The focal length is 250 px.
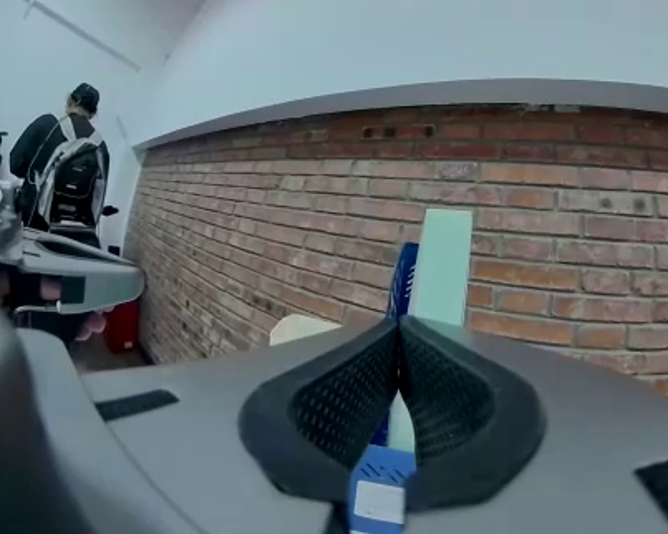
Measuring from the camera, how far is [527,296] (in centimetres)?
43.0

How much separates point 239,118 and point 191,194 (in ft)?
1.79

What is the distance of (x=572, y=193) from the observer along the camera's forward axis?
36.1cm

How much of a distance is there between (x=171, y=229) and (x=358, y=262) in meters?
1.19

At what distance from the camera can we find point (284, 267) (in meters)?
0.82

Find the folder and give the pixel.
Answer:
[445, 267]

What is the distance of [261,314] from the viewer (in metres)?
0.87

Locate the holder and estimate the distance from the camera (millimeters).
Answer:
(403, 277), 375 millimeters

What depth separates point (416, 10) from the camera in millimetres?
411

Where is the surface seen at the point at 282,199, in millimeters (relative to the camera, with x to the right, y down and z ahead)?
(-177, -217, 837)

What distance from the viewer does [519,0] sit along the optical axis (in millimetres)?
257

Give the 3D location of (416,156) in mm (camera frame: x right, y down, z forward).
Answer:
(204, -278, 570)

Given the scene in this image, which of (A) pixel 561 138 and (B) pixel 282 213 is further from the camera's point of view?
(B) pixel 282 213

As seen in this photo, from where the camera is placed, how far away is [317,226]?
746mm

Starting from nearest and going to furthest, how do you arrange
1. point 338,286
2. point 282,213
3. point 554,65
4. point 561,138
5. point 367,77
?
1. point 554,65
2. point 561,138
3. point 367,77
4. point 338,286
5. point 282,213

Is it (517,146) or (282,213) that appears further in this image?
(282,213)

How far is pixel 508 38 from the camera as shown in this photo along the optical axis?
29.7 cm

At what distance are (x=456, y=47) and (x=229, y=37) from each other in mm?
1278

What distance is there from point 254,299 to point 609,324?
38.67 inches
